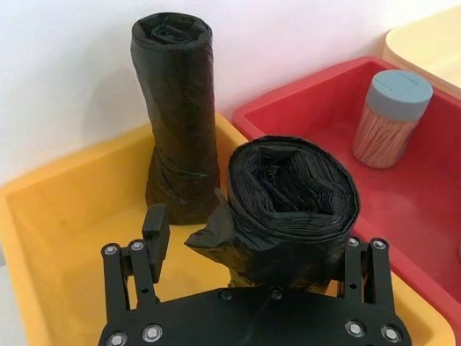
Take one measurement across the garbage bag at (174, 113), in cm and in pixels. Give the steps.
Actual span ≈ 15.4 cm
Edges: (169, 13), (181, 224)
Span in the image = sqrt((181 - 169)^2 + (224 - 13)^2) = 211 px
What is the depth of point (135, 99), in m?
0.262
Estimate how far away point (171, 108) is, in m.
0.213
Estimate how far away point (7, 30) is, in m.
0.189
